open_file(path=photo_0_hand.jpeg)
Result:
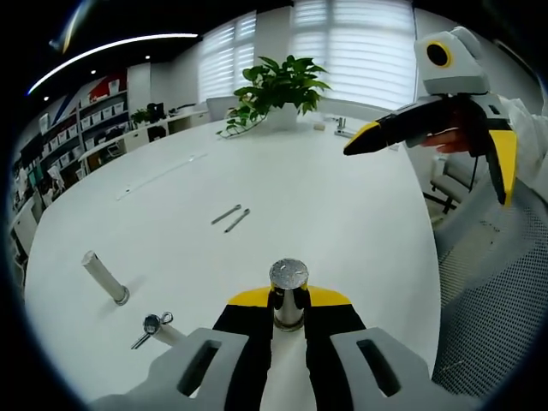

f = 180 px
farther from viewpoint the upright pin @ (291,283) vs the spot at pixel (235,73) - the spot at pixel (235,73)
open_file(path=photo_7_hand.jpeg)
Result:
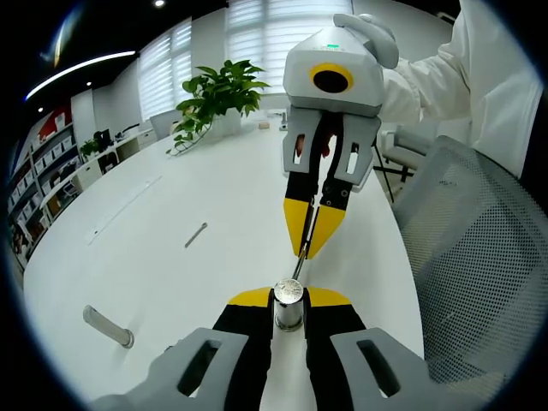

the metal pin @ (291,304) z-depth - 107 millimetres
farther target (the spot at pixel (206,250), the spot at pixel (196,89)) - the spot at pixel (196,89)
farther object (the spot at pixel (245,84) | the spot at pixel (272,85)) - the spot at pixel (272,85)
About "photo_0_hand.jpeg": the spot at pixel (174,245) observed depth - 194 millimetres
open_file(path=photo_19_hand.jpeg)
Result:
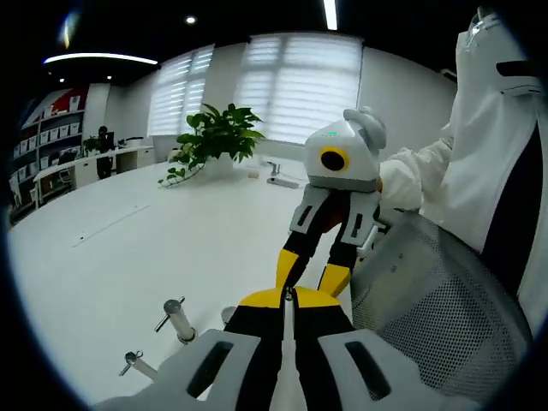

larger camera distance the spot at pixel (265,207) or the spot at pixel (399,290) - the spot at pixel (265,207)
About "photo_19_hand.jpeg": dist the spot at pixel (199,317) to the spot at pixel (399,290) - 277 millimetres
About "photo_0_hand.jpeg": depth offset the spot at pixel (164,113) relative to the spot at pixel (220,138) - 1835 millimetres
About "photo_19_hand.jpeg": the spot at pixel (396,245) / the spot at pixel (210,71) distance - 3319 millimetres
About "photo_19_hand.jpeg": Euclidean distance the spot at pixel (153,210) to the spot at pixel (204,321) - 393 millimetres
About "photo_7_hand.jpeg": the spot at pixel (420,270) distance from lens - 195 millimetres
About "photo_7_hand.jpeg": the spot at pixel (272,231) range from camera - 250 millimetres
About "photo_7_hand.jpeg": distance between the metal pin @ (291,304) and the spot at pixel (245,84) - 755 millimetres
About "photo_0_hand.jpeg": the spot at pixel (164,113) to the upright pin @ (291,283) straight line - 3792 millimetres
